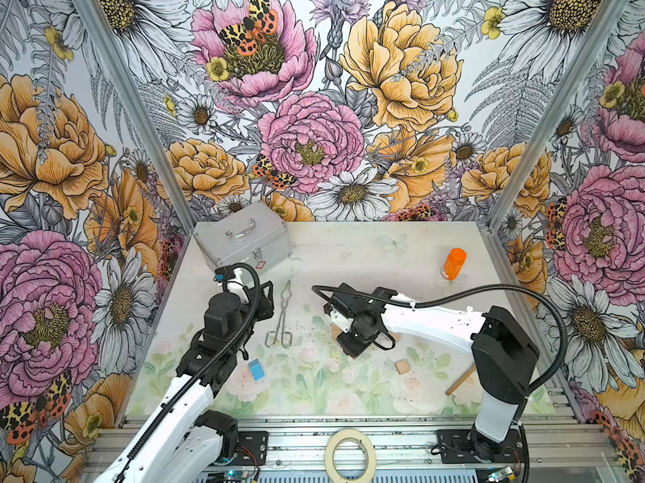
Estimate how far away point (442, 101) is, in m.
0.918
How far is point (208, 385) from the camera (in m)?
0.528
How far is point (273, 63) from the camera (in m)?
0.837
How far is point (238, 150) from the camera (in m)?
1.023
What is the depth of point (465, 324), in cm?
51.0
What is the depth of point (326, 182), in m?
1.119
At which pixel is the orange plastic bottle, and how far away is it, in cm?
(457, 257), 101.5 cm
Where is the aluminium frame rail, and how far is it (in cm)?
(264, 443), 75.3 cm
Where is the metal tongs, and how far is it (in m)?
(286, 335), 0.932 m
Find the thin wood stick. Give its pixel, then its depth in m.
(461, 379), 0.859 m
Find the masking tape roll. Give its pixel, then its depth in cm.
(355, 433), 74.8 cm
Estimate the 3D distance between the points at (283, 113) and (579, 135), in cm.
82.0
